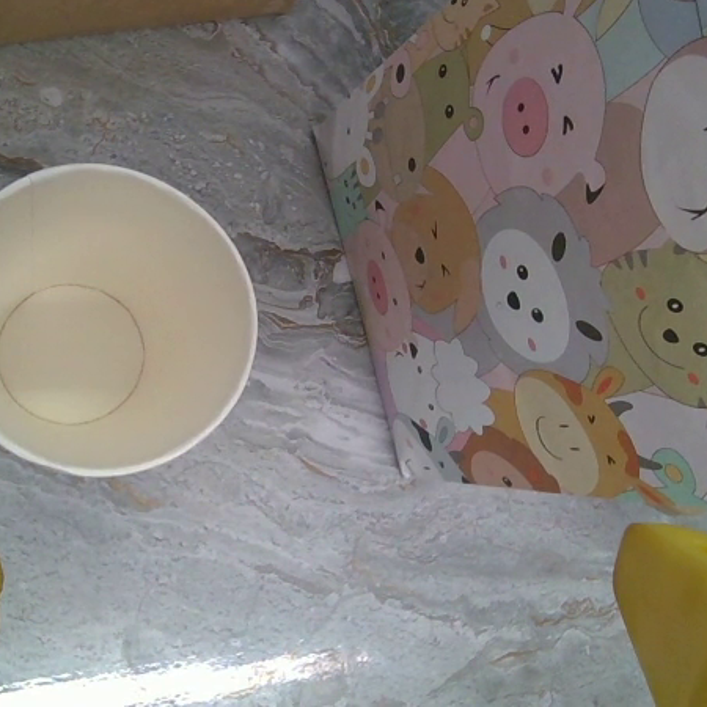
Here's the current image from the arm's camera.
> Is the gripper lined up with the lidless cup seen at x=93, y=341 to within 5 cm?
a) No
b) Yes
a
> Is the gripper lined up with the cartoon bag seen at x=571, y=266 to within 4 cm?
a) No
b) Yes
a
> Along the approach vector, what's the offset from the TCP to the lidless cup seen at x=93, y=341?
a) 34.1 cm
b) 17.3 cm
b
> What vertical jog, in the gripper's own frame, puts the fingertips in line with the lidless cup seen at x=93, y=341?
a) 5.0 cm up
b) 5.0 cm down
b
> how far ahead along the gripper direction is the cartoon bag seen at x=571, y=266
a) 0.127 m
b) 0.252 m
a
